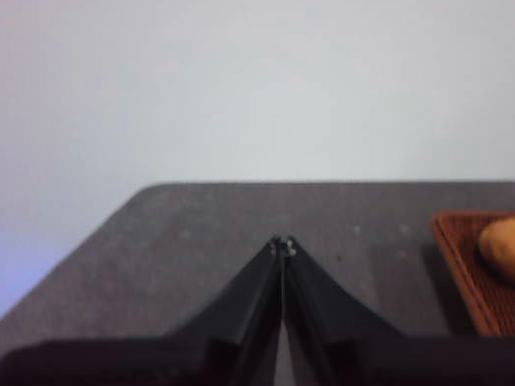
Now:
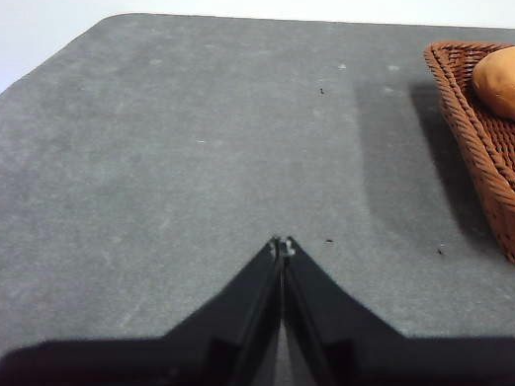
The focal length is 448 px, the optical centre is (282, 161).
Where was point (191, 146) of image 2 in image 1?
hidden
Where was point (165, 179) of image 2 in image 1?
hidden
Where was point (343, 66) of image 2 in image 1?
[358, 230]
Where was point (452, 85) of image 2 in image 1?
[457, 261]
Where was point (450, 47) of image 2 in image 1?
[453, 218]
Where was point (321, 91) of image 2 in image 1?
[338, 258]
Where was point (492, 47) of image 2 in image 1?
[493, 218]
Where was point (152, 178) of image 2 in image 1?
hidden
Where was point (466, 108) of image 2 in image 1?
[472, 287]
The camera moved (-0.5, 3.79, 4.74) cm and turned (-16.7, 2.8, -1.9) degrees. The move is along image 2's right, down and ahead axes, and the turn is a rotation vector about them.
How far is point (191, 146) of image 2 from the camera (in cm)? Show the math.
In image 1: hidden, so can't triangulate
Depth ≈ 39.7 cm
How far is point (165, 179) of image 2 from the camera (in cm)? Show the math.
In image 1: hidden, so can't triangulate
Depth ≈ 35.6 cm
